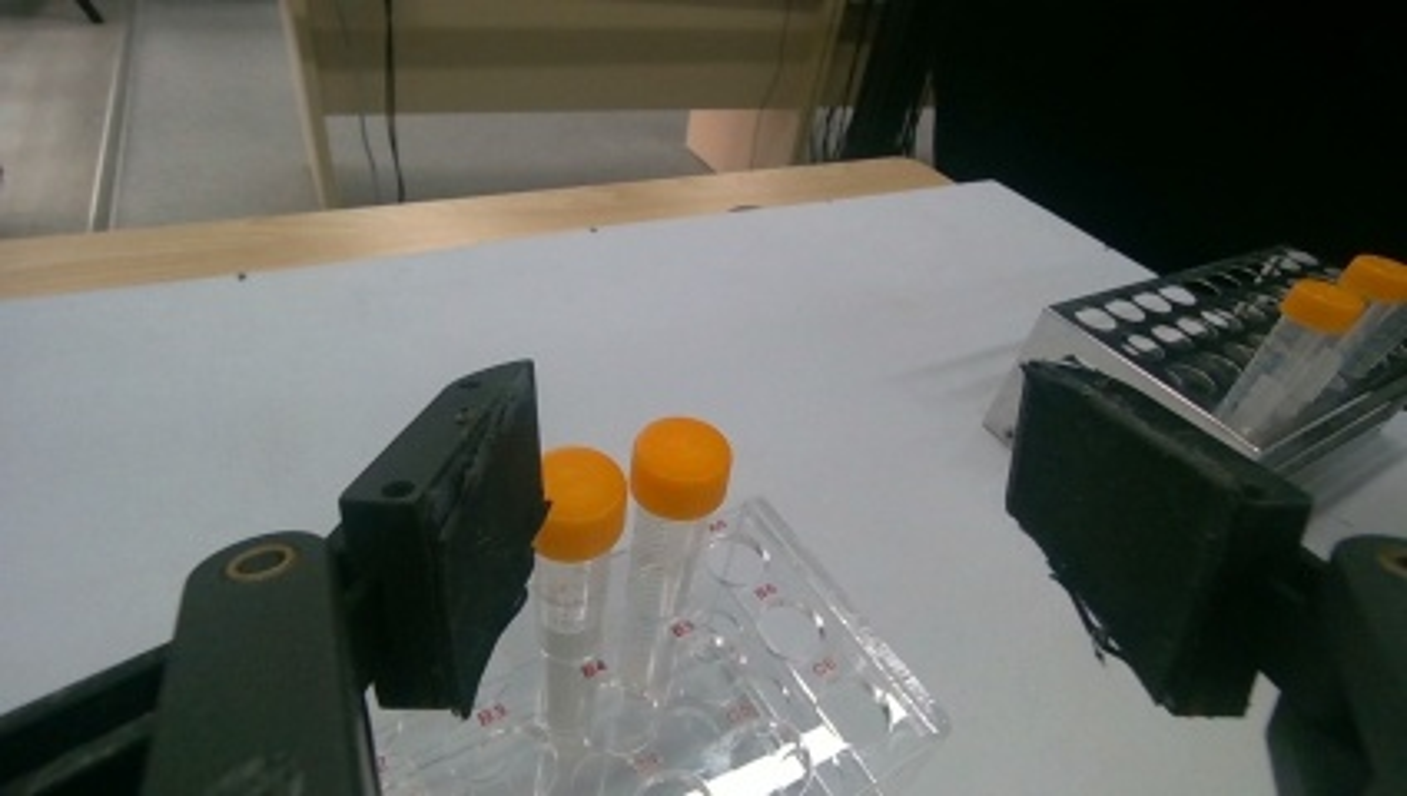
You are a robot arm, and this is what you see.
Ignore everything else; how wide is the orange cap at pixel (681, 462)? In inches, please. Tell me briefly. About 0.8 inches, judging by the image.
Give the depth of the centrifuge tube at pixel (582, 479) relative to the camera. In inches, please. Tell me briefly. Approximately 5.5 inches.
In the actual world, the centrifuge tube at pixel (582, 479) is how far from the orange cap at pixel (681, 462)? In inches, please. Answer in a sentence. That's roughly 0.8 inches.
